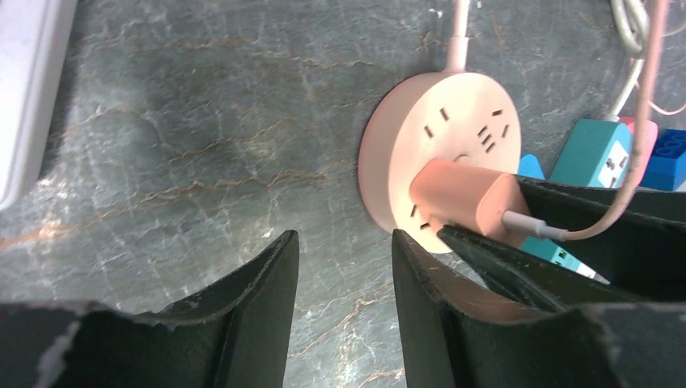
The point at (562, 297) or the point at (355, 250): which one is farther away from the camera? -> the point at (355, 250)
distance from the point at (562, 297) to the point at (339, 65) in metres? -> around 0.136 m
Report the point-to-point distance between the point at (626, 283) and the point at (355, 250). Report lengths in metres. -> around 0.130 m
The point at (626, 283) — depth in metres? -> around 0.151 m
